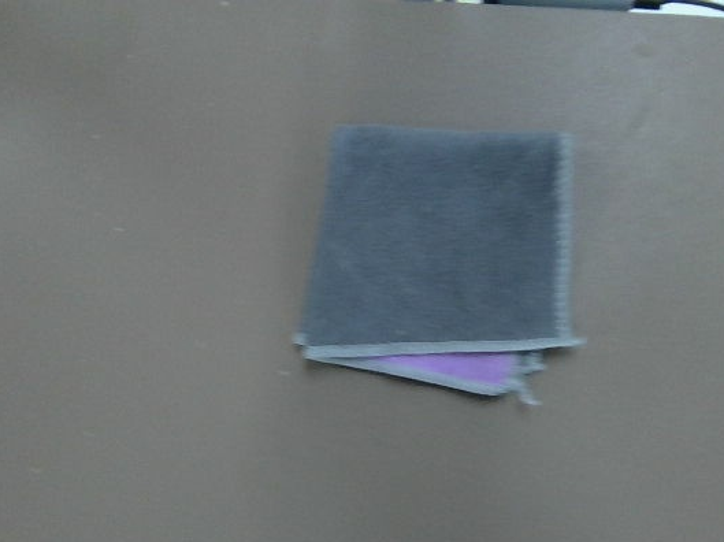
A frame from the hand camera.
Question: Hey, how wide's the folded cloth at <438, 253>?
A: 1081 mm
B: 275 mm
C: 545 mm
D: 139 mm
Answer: D

